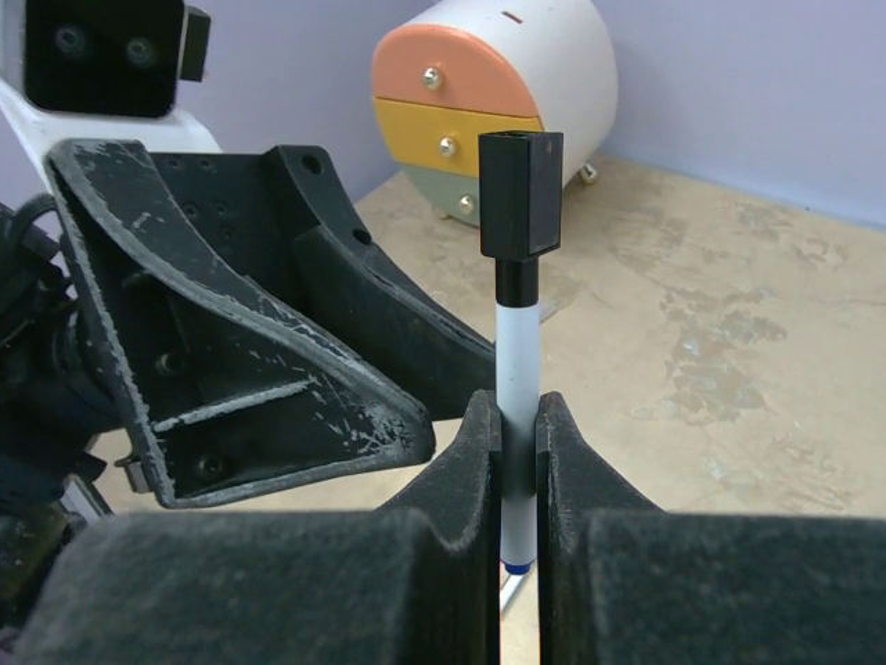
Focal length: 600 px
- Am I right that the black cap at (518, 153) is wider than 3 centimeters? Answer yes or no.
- no
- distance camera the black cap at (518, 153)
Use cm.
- 10.4 centimeters
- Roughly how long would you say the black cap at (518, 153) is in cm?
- 2.2 centimeters
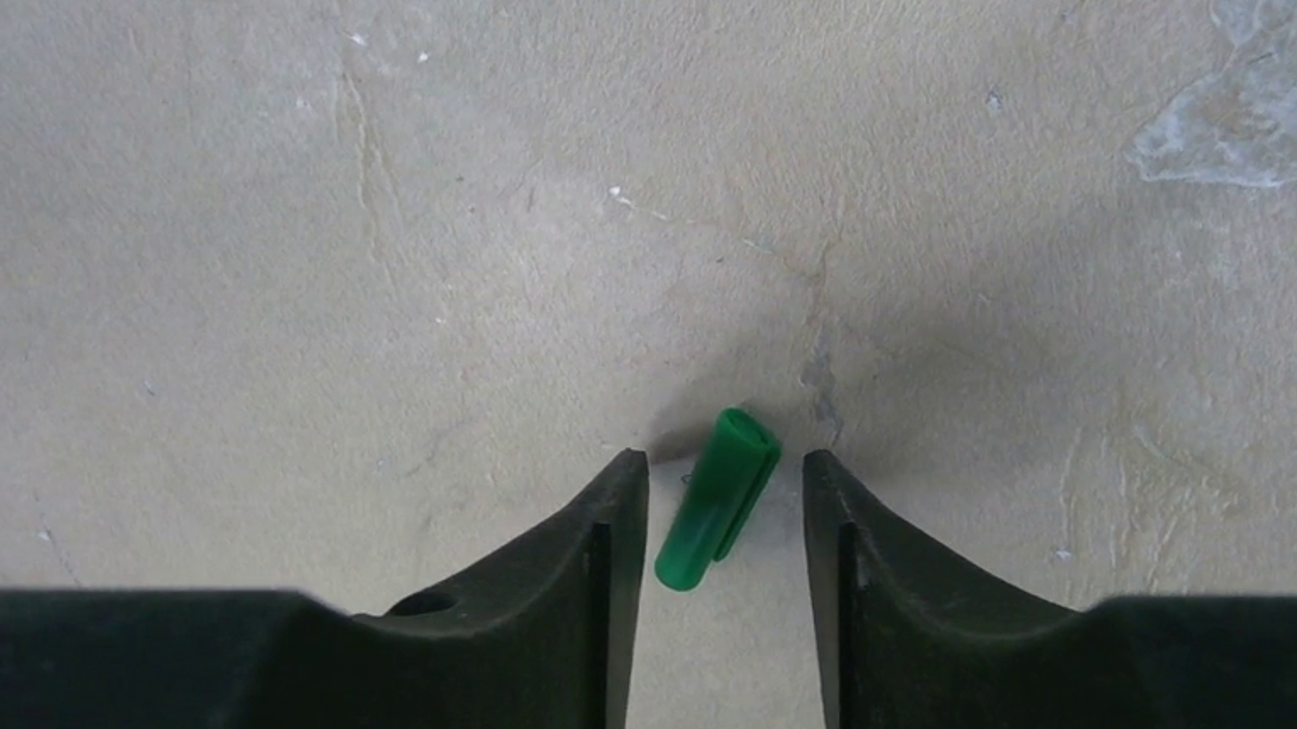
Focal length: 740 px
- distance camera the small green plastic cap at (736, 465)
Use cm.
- 14.6 centimeters
